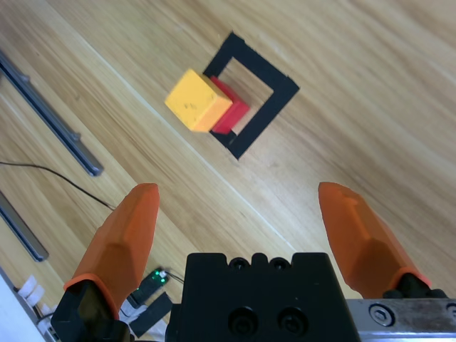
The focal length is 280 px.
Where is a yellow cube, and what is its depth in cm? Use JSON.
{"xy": [197, 101], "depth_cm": 24.5}
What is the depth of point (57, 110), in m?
0.414
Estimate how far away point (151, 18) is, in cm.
34.4
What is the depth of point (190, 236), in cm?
35.1
